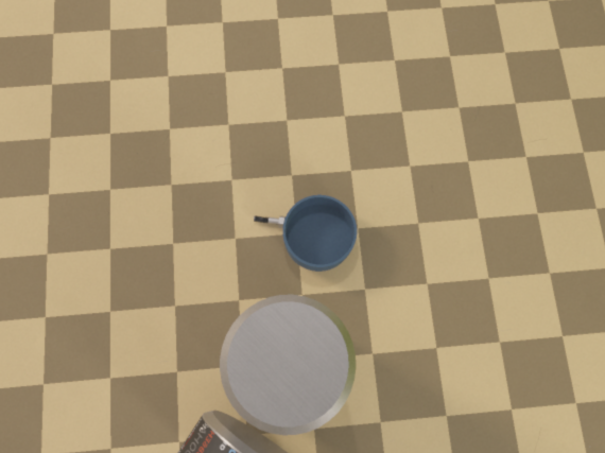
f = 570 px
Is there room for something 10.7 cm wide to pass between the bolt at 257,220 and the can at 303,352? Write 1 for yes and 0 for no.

0

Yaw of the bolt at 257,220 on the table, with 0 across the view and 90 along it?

7 degrees

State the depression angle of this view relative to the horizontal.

76 degrees

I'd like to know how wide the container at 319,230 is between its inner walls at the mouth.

4.8 cm

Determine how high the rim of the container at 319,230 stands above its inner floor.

1.7 cm

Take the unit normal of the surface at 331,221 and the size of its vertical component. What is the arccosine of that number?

0 degrees

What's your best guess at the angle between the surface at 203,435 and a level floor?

54 degrees

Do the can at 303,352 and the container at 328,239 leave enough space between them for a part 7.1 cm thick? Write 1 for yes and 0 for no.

0

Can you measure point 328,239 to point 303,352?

14.5 cm

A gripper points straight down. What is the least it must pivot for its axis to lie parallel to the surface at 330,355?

90 degrees

